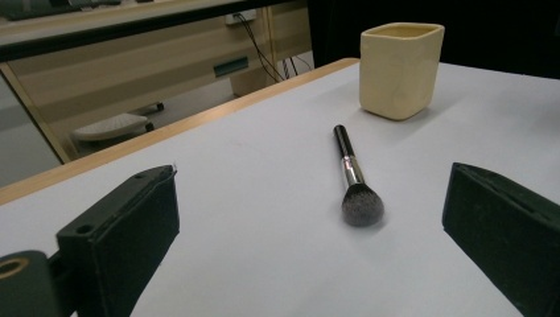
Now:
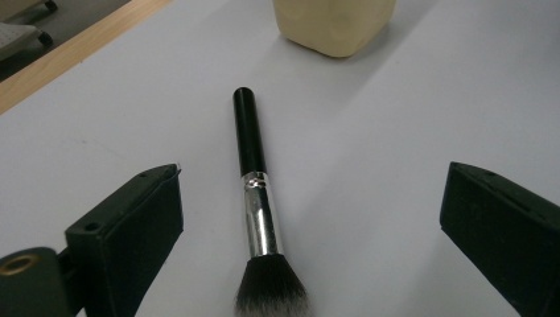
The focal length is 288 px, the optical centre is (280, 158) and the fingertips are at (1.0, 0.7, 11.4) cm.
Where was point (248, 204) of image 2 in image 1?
[346, 165]
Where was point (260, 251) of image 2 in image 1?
[354, 182]
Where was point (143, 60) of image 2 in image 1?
[273, 113]
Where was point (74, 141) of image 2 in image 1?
[233, 144]
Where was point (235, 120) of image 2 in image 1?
[335, 138]
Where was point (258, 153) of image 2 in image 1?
[350, 150]
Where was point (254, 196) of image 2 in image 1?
[349, 163]
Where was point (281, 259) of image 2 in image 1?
[365, 186]
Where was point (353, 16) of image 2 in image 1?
[408, 94]
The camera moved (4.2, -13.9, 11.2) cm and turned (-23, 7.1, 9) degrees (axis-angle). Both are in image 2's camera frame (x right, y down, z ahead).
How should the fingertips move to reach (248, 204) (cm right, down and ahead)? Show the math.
Same point in image 1: (346, 165)
Lens distortion: small
Corrected for the turn = (346, 165) rotated by (23, -7.1, -9) degrees = (303, 37)
Parallax in y = 37 - 204 = -167 px
Pixels from centre = 37 - 158 = -121 px
Depth = (focal length · move down - pixels from centre · move ahead) / parallax = (288 · (-13.9) - (-121) · 11.2) / (-167) = (-4003.2 - (-1355.2)) / (-167) = -2648 / (-167) = 15.9 cm
Right of the camera = (x - centre x) · depth / focal length = (248 - 280) · 15.9 / 288 = -1.8 cm
Down from the camera = (y - centre y) · depth / focal length = (204 - 158) · 15.9 / 288 = 2.5 cm
Offset = (right, down, depth) - fingertips = (-1.8, 2.5, 15.9) - (1.0, 0.7, 11.4) = (-2.8, 1.8, 4.5) cm
If I closed now, would that point be between the fingertips? no
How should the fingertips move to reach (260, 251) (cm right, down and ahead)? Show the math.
Same point in image 1: (354, 182)
Lens distortion: small
Corrected for the turn = (354, 182) rotated by (23, -7.1, -9) degrees = (313, 55)
Parallax in y = 55 - 251 = -196 px
Pixels from centre = 55 - 158 = -103 px
Depth = (focal length · move down - pixels from centre · move ahead) / parallax = (288 · (-13.9) - (-103) · 11.2) / (-196) = (-4003.2 - (-1153.6)) / (-196) = -2849.6 / (-196) = 14.5 cm
Right of the camera = (x - centre x) · depth / focal length = (260 - 280) · 14.5 / 288 = -1.0 cm
Down from the camera = (y - centre y) · depth / focal length = (251 - 158) · 14.5 / 288 = 4.7 cm
Offset = (right, down, depth) - fingertips = (-1.0, 4.7, 14.5) - (1.0, 0.7, 11.4) = (-2.0, 4.0, 3.1) cm
If I closed now, would that point be between the fingertips? no
